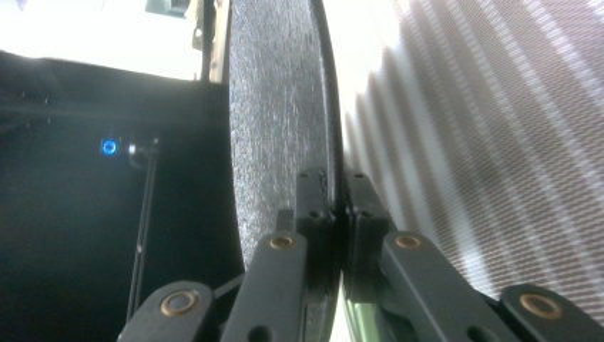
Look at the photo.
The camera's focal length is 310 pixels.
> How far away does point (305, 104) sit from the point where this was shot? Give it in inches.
~4.8 inches
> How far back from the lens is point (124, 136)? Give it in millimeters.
~1645 millimeters
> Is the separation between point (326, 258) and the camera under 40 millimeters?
no
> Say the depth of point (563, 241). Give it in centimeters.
~10.4 centimeters
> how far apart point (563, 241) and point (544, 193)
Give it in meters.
~0.017 meters
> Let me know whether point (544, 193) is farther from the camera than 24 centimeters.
no
